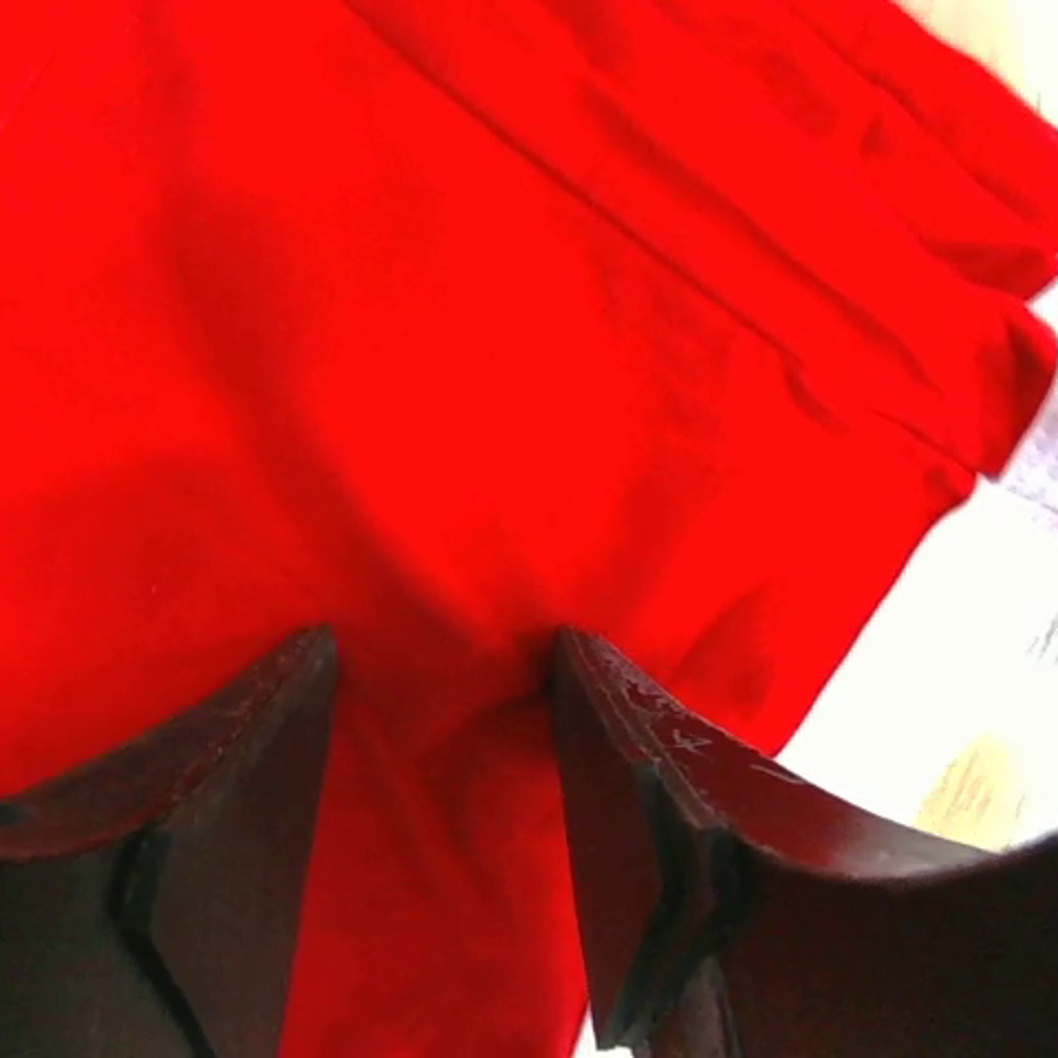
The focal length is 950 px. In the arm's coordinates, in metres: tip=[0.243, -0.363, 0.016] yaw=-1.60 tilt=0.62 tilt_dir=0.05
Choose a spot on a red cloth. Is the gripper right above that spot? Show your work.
Red cloth: pixel (102, 340)
Where the gripper would land: (433, 658)
Error right in the picture ≈ -0.048 m
Error up in the picture ≈ 0.049 m
Picture right, in the arm's axes = (cos(yaw), sin(yaw)) = (cos(-1.60), sin(-1.60)) = (-0.029, -1.000)
Picture up, in the arm's axes = (-sin(yaw), cos(yaw)) = (1.000, -0.029)
Move = error right × picture right + error up × picture up = -0.048 × (-0.029, -1.000) + 0.049 × (1.000, -0.029) = (0.050, 0.047) m
Target = tip + move = (0.243, -0.363) + (0.050, 0.047) = (0.293, -0.316) m
Length of the move = √(0.050² + 0.047²) = 0.069 m
Lined up (within 0.02 m)? 0.069 ≥ 0.02, so no
